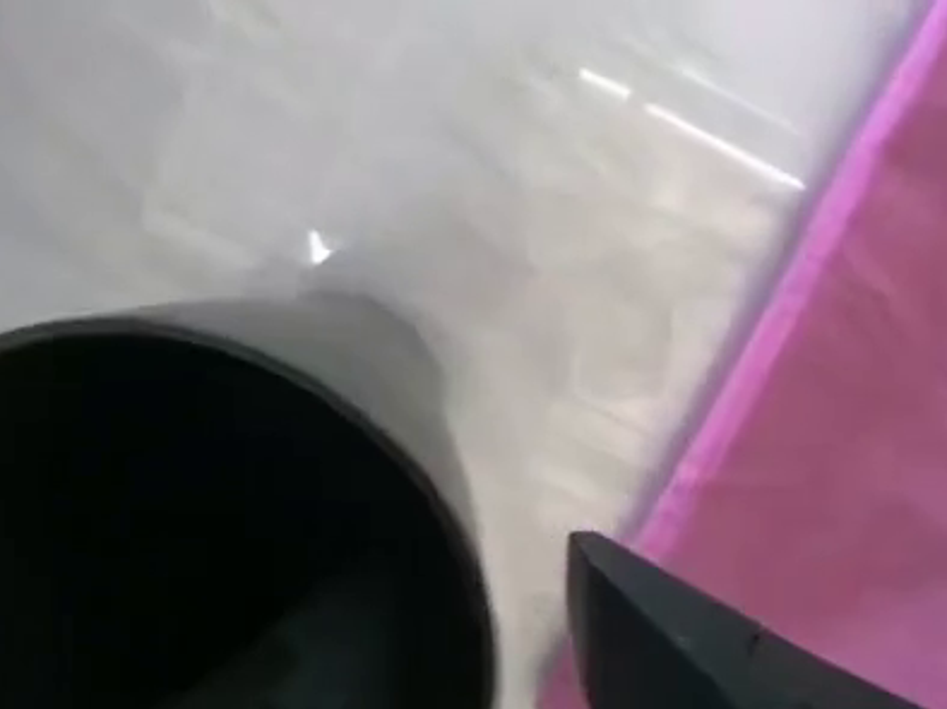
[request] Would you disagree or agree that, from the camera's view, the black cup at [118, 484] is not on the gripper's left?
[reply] disagree
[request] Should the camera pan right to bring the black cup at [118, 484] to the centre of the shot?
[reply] no
